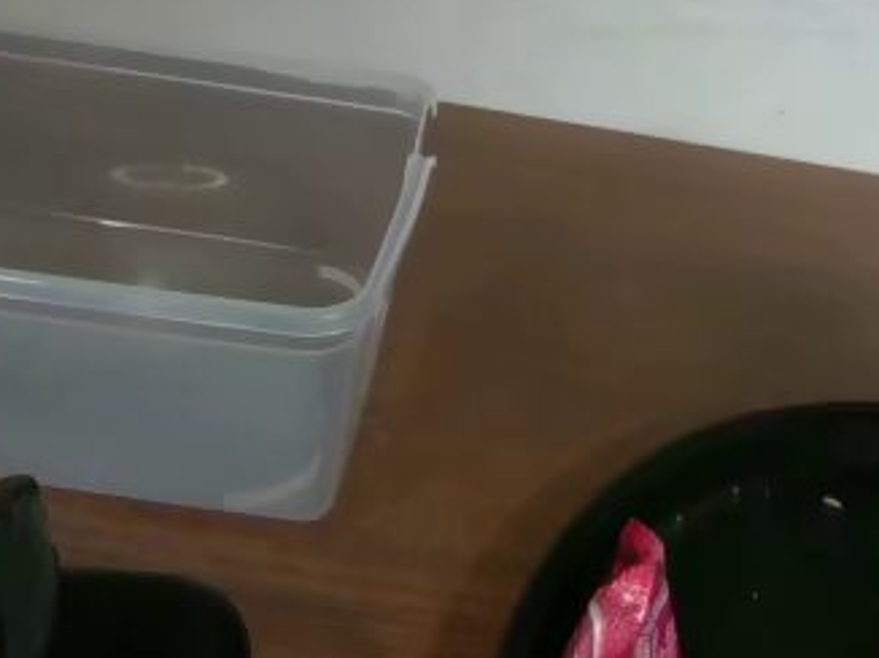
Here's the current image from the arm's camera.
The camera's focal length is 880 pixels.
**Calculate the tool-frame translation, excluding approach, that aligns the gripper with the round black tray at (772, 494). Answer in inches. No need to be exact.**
Right 4 in and down 7 in.

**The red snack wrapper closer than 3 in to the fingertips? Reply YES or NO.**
NO.

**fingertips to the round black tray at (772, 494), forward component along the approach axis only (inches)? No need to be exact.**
Around 7 in.

